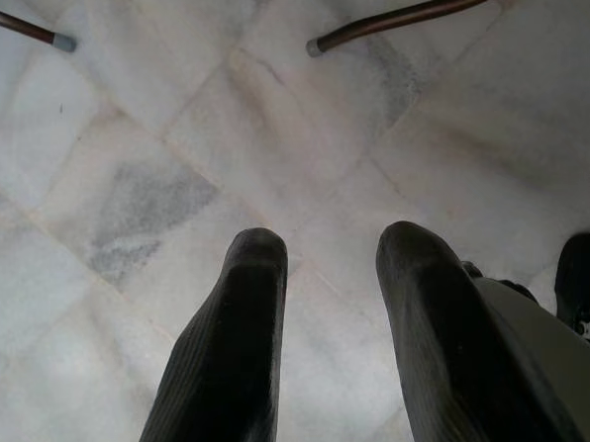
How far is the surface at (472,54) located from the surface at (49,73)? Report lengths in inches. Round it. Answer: 29 inches
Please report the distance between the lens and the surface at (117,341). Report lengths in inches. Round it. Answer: 28 inches
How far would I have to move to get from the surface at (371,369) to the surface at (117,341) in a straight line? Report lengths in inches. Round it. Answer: 18 inches
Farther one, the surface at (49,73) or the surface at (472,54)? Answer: the surface at (49,73)
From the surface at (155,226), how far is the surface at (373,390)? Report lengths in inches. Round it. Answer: 18 inches
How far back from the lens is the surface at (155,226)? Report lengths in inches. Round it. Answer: 28 inches
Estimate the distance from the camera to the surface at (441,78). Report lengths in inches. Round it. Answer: 25 inches
